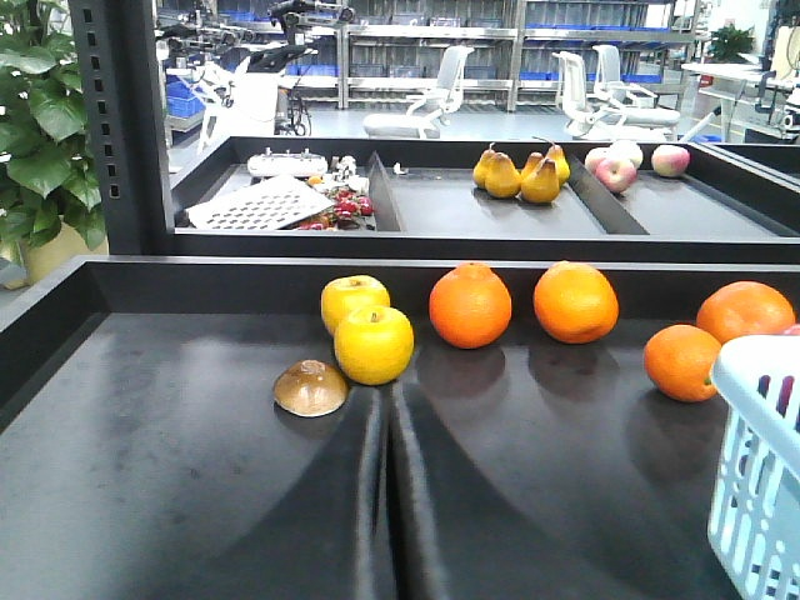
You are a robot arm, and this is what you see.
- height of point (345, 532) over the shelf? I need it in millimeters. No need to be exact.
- It's 292 mm up.
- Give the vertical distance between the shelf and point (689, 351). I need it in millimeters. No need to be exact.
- It's 56 mm up.
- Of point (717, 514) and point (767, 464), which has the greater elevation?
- It's point (767, 464).
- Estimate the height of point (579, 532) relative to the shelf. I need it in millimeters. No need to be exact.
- It's 0 mm up.
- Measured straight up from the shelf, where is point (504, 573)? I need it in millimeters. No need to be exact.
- It's 296 mm up.
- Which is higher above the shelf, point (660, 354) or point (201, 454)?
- It's point (660, 354).
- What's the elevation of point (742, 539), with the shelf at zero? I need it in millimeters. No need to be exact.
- It's 48 mm up.
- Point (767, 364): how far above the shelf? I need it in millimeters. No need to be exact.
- Its height is 137 mm.
